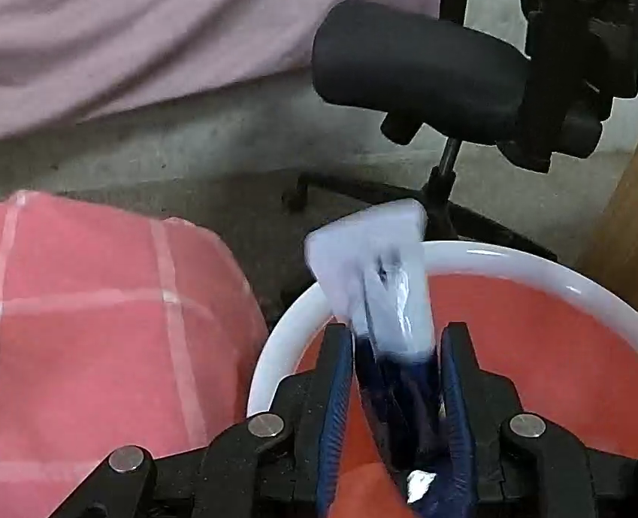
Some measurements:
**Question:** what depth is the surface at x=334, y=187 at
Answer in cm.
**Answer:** 103.6 cm.

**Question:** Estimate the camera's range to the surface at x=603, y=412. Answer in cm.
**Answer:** 26.1 cm.

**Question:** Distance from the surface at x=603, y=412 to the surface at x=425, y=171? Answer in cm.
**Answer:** 112.8 cm.

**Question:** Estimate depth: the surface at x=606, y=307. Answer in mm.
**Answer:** 267 mm.

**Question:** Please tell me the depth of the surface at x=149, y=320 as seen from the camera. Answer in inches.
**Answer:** 9.1 in.

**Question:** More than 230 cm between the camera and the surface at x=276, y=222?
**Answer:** No.

